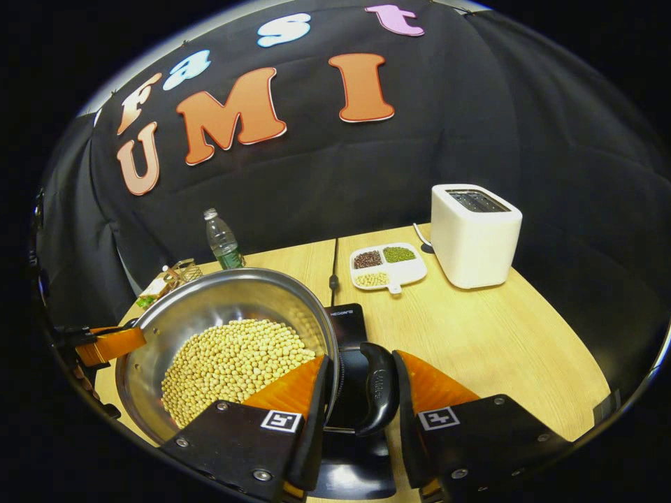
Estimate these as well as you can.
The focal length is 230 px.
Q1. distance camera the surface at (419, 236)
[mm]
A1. Approx. 550 mm.

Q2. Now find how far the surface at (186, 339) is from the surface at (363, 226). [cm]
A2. Approx. 61.5 cm.

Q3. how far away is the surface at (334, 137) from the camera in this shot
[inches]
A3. Approx. 22.3 in.

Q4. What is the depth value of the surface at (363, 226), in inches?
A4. Approx. 28.3 in.

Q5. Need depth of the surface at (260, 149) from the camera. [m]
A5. Approx. 0.578 m.

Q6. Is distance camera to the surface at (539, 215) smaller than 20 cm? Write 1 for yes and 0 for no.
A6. 0

